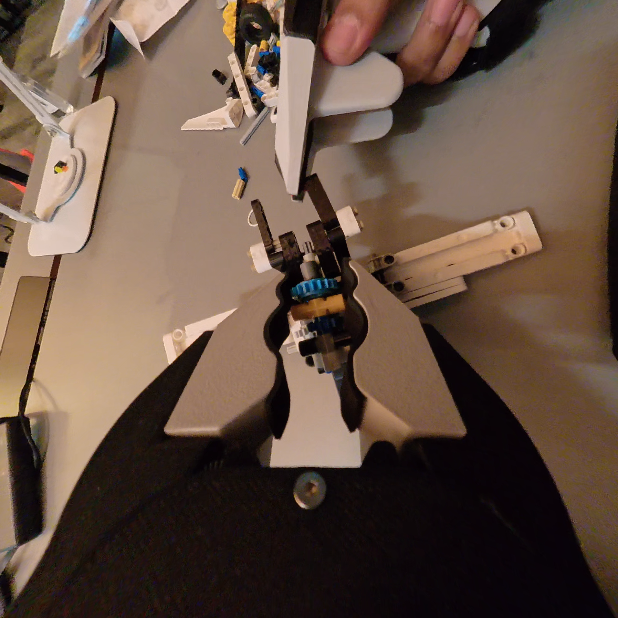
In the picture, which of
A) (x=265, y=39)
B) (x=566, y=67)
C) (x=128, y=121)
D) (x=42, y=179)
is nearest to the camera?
(x=566, y=67)

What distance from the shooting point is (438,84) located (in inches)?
7.25

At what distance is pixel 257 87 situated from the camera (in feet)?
0.83

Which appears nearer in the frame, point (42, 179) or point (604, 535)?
point (604, 535)

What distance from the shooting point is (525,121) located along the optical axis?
158mm

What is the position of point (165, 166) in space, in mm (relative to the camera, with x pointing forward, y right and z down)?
(311, -159, -161)

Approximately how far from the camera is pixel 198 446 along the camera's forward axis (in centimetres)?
6.3

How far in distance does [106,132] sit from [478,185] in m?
0.46

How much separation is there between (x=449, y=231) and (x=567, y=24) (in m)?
0.14

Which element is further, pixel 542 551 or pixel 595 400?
pixel 595 400

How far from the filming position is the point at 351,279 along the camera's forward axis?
4.75 inches

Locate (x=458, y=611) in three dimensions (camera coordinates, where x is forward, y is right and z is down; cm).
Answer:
(3.9, 2.1, 4.1)

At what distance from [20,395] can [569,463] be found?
57.0cm

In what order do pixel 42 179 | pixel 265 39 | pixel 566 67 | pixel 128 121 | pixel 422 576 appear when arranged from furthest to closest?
pixel 42 179 → pixel 128 121 → pixel 265 39 → pixel 566 67 → pixel 422 576

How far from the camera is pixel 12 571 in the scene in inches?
13.10

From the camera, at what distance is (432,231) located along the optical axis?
174mm

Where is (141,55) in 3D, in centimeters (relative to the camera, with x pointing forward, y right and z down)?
(36.9, -22.4, -34.2)

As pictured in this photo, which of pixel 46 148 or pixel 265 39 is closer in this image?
pixel 265 39

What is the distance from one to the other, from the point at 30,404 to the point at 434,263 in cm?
50.1

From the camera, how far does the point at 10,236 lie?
2.00m

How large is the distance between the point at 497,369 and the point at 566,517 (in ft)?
0.38

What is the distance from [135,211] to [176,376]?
0.33m

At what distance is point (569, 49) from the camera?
15.2 centimetres
